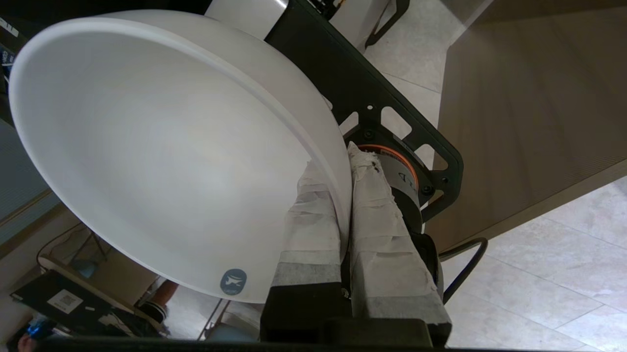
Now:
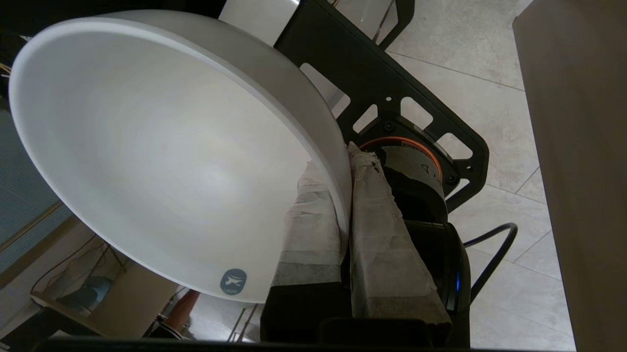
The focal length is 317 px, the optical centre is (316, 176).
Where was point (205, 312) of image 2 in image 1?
[184, 301]
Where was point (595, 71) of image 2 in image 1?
[471, 81]
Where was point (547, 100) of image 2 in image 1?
[450, 99]
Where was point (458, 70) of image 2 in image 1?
[412, 82]
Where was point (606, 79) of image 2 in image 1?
[473, 86]
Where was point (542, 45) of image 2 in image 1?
[456, 66]
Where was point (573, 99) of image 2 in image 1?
[459, 97]
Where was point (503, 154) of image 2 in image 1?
hidden
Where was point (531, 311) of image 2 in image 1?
[472, 287]
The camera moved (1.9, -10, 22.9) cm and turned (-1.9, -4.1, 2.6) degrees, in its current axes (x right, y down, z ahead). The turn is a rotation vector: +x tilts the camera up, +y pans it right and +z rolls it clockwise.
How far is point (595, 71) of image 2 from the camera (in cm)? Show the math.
In image 1: (471, 81)
Lens distortion: small
With the camera's turn undone = (471, 81) rotated by (1.9, 4.1, -2.6) degrees = (497, 58)
Disparity in x = 497 - 595 = -98 px
Pixels from centre = 497 - 316 = 181 px
Depth = (focal length · move right - pixels from centre · move ahead) / disparity = (317 · 1.9 - 181 · 22.9) / (-98) = (602.3 - 4144.9) / (-98) = -3542.6 / (-98) = 36.1 cm
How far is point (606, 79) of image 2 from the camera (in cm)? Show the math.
In image 1: (473, 86)
Lens distortion: small
With the camera's turn undone = (473, 86) rotated by (1.9, 4.1, -2.6) degrees = (499, 63)
Disparity in x = 499 - 606 = -107 px
Pixels from centre = 499 - 316 = 183 px
Depth = (focal length · move right - pixels from centre · move ahead) / disparity = (317 · 1.9 - 183 · 22.9) / (-107) = (602.3 - 4190.7) / (-107) = -3588.4 / (-107) = 33.5 cm
